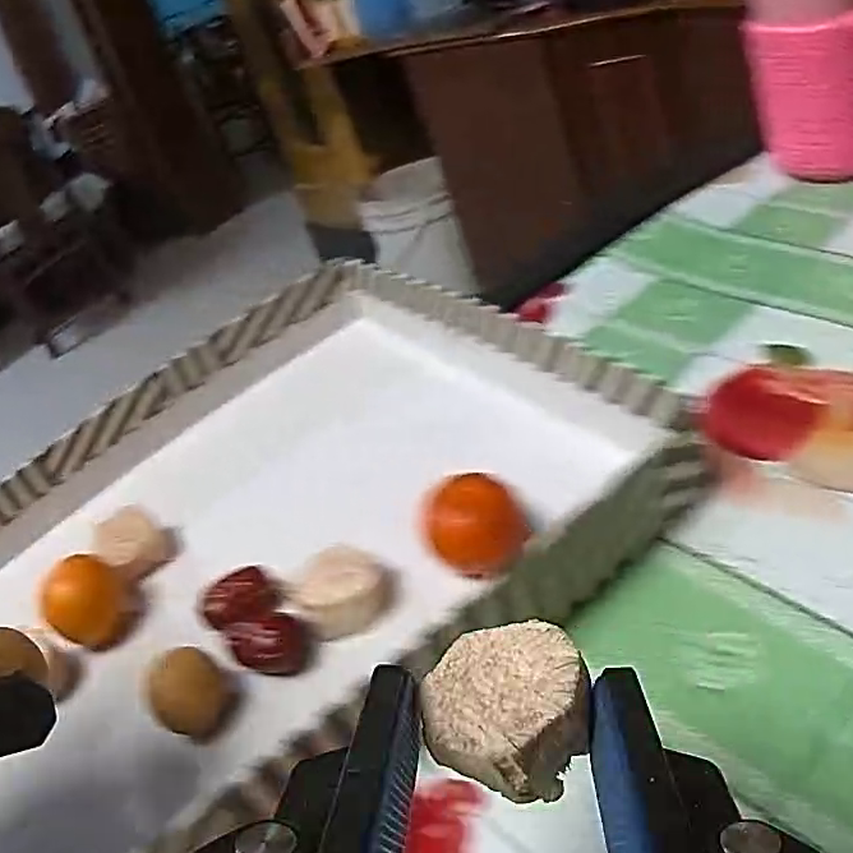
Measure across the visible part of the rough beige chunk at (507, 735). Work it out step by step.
True size ≈ 2.7 cm
Endpoints: (501, 626), (512, 802)
Size in pixels = √((512 − 501)² + (802 − 626)²) = 176 px
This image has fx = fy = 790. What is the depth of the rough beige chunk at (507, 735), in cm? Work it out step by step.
Distance from the camera = focal length × true size / size in pixels = 790 × 2.7 / 176 = 12.1 cm
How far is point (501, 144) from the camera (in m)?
1.503
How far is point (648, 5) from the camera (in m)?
1.190
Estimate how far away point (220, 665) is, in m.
0.251
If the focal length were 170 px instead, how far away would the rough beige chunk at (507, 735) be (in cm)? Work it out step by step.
Distance from the camera = focal length × true size / size in pixels = 170 × 2.7 / 176 = 2.6 cm
